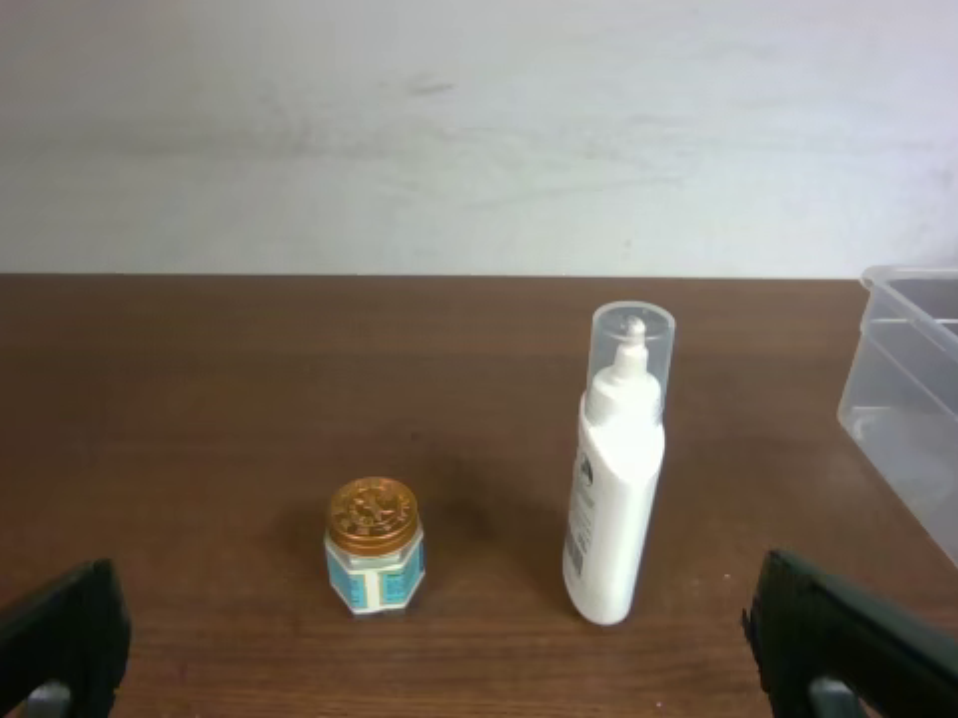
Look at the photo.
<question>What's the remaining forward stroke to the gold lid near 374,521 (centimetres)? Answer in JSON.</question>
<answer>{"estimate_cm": 14.5}</answer>
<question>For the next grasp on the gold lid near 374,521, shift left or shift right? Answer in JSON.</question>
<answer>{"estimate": "left"}</answer>
